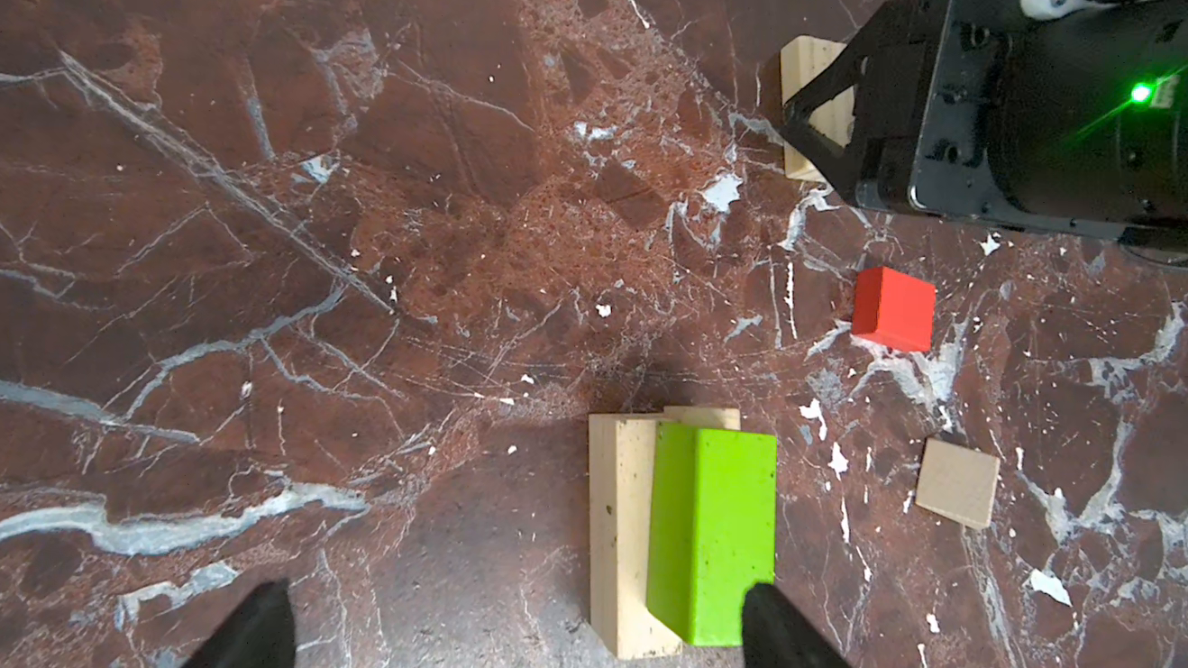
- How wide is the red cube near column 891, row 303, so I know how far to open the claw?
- roughly 3.5 cm
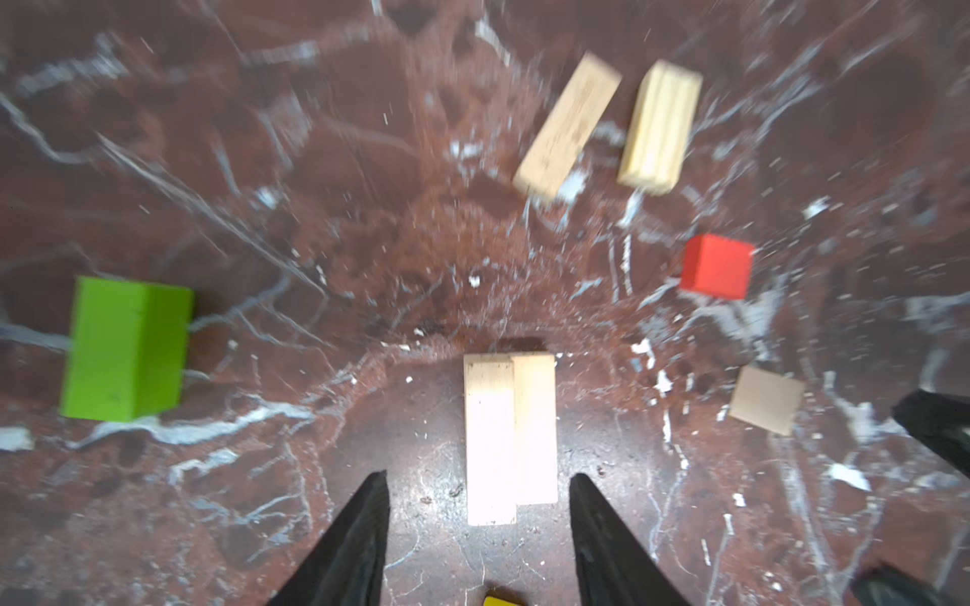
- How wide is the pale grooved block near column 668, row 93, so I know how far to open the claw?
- roughly 3.3 cm
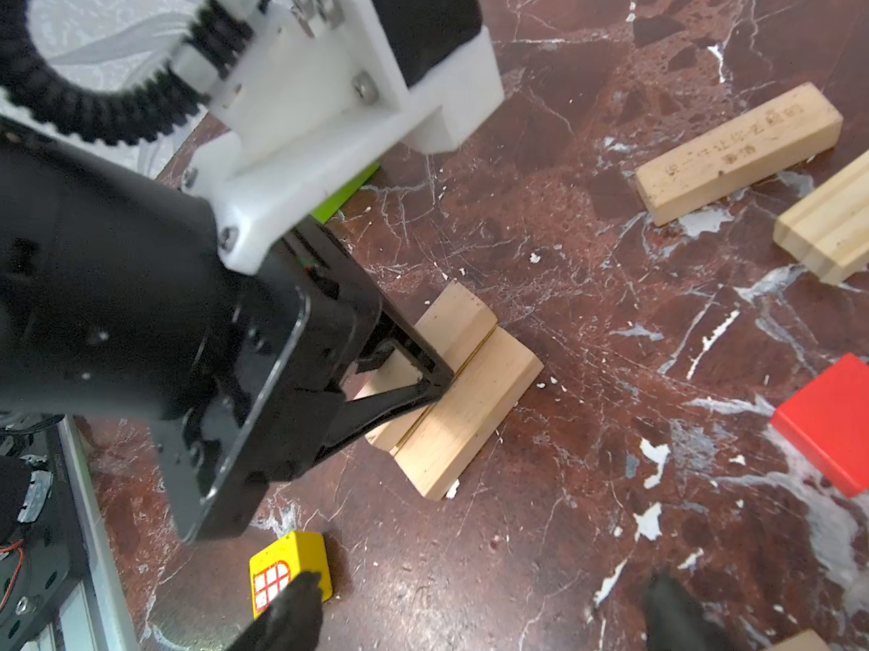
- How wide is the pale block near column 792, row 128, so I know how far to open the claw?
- roughly 2.8 cm
